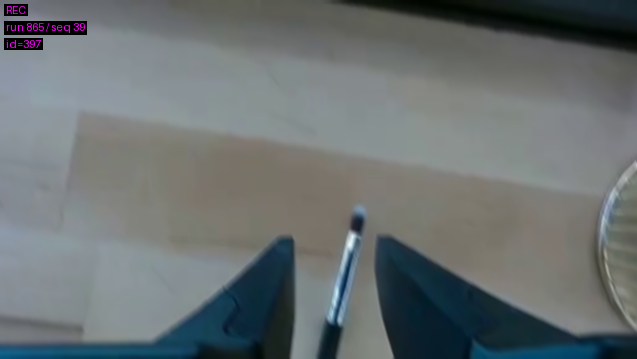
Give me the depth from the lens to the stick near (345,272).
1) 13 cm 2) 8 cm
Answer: 1)
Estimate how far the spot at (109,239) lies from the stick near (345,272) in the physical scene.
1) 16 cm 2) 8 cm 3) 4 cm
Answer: 2)
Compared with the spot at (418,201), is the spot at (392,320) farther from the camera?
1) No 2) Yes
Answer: 1)
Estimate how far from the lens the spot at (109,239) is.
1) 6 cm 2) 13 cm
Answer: 2)
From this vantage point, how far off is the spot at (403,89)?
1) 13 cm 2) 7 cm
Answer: 1)
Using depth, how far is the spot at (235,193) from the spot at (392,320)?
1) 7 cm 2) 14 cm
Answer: 1)
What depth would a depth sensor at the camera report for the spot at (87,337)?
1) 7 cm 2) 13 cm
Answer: 2)
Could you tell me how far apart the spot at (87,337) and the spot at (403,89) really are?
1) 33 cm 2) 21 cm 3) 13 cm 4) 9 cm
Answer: 3)
